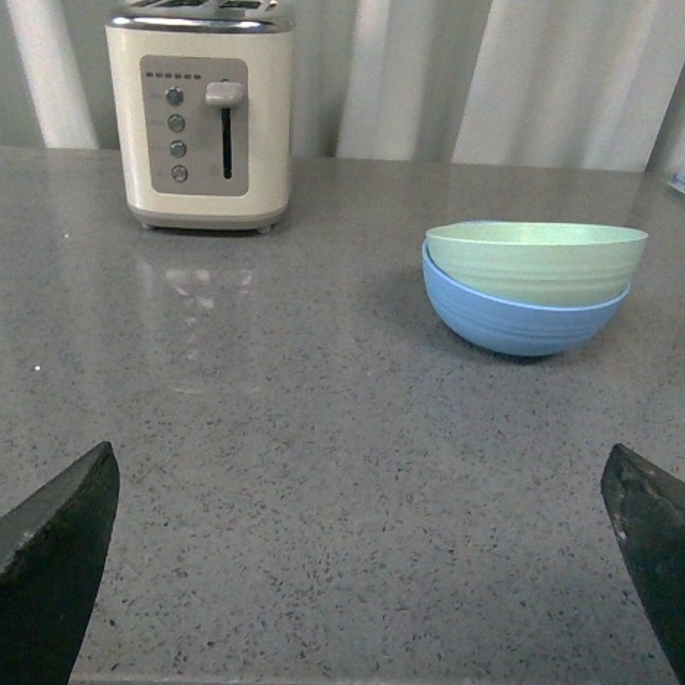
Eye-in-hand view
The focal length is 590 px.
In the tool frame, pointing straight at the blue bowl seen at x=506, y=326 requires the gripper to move down.
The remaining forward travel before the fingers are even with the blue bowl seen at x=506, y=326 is 237 millimeters.
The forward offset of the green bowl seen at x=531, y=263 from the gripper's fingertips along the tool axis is 240 millimeters.
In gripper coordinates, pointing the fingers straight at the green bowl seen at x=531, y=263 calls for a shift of 127 millimeters to the right and 61 millimeters down.
